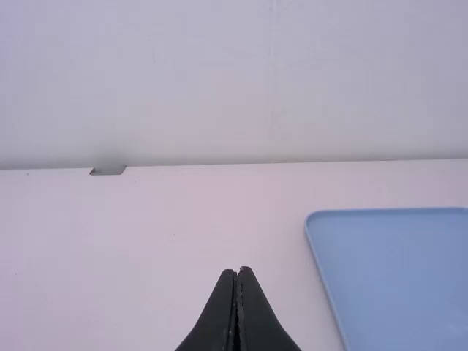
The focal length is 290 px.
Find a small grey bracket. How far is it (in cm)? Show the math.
Pixel: (107, 170)
Edges: (91, 170), (124, 170)
Apparent size = 124 − 91 = 33 px
Physical size ≈ 7.0 cm
Distance = focal length × physical size / apparent size = 290 × 7.0 / 33 = 61.5 cm
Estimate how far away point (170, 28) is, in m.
0.477
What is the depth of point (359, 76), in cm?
51.9
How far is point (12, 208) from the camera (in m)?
0.464
